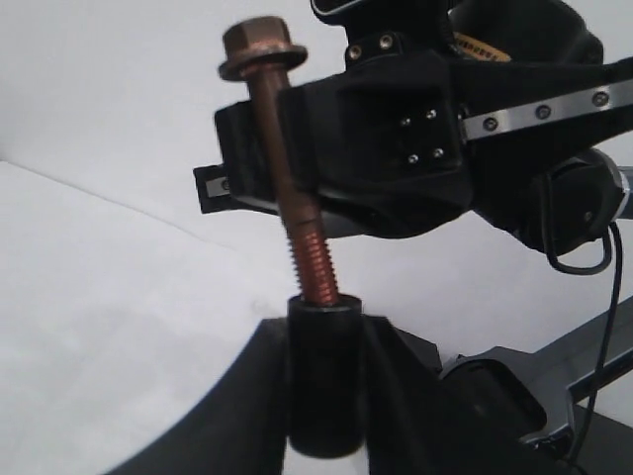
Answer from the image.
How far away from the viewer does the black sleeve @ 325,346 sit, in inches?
4.0 in
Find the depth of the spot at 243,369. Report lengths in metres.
0.090 m
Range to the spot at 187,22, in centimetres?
59.4 cm
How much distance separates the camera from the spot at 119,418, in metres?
0.419 m
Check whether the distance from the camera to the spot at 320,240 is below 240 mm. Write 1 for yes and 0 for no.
1
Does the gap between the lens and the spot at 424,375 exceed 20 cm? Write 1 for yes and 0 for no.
0
